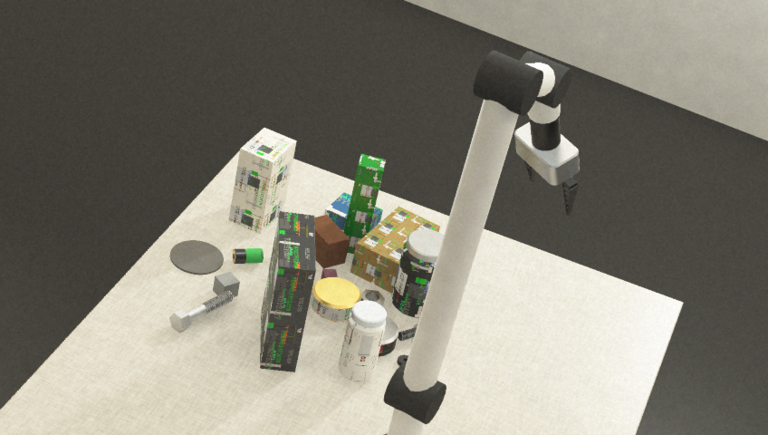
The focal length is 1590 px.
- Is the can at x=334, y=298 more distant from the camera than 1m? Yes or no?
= yes
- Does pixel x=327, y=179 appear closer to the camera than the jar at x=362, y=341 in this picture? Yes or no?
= no
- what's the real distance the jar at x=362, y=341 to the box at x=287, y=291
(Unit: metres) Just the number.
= 0.15
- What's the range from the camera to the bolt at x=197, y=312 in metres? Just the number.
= 2.62
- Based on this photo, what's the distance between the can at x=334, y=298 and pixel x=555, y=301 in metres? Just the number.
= 0.43
